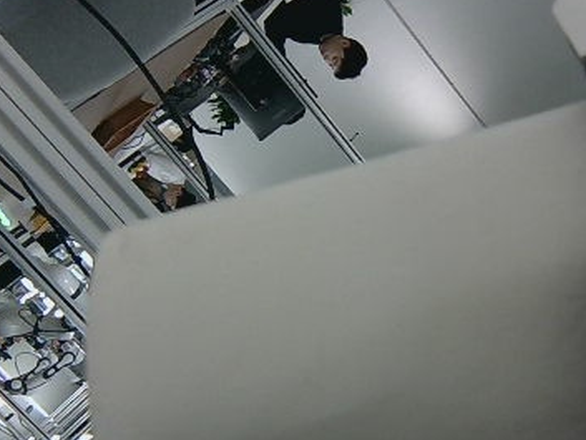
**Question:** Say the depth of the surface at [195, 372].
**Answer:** 11.2 centimeters

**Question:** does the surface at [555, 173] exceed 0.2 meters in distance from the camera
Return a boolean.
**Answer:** false

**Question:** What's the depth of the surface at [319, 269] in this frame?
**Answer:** 10.9 centimeters

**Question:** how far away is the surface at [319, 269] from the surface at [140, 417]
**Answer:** 3.5 centimeters

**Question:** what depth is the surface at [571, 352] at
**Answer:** 9.8 centimeters

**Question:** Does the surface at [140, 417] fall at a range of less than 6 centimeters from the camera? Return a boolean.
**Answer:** false

